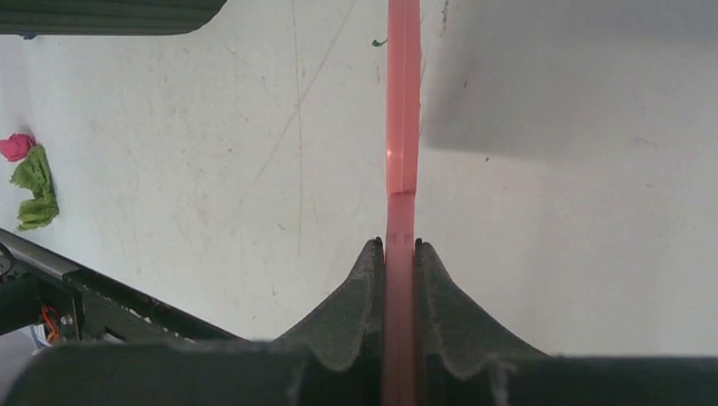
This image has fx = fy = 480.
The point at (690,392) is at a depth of 0.030 meters.
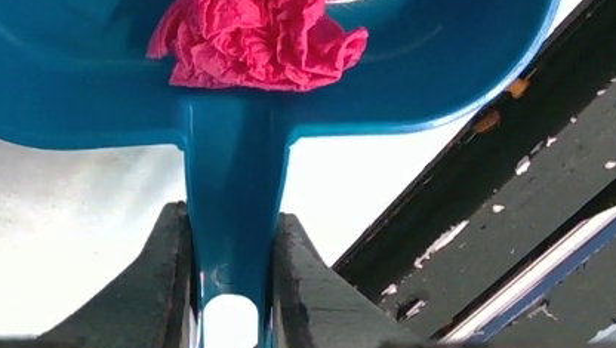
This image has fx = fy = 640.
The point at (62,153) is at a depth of 0.151 meters.
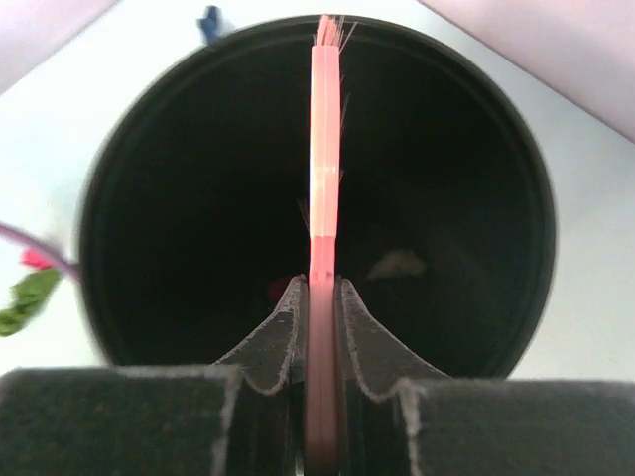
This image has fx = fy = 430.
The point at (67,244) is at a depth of 0.531 meters.
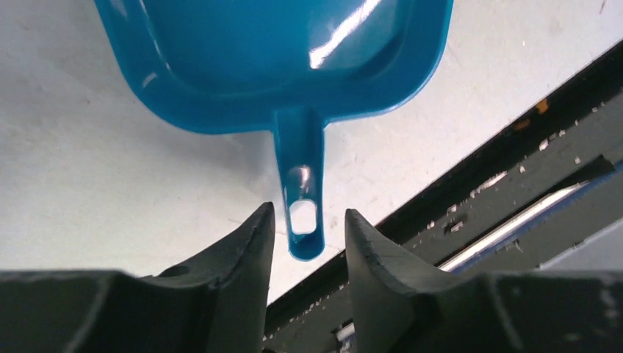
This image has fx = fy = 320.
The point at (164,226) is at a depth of 0.170 meters.
